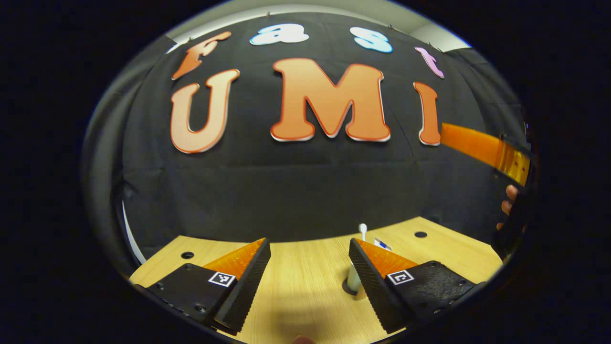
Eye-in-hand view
1. Tell me the distance from the camera to the bench seen at (305, 281).
(a) 25 cm (b) 52 cm
a
2. Camera distance of pixel (308, 91)?
(a) 32 cm (b) 9 cm (c) 61 cm (d) 17 cm
a
3. Estimate the distance between the camera and pixel (332, 279).
(a) 17 cm (b) 25 cm
b
4. please estimate depth for pixel (353, 189)
(a) 38 cm (b) 23 cm
a
